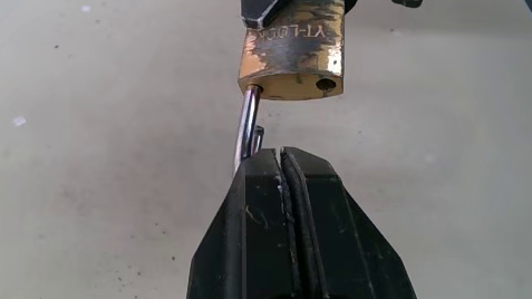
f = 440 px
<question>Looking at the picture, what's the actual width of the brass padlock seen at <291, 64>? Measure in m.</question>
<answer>0.024 m</answer>
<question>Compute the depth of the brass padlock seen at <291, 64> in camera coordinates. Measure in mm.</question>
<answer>102 mm</answer>
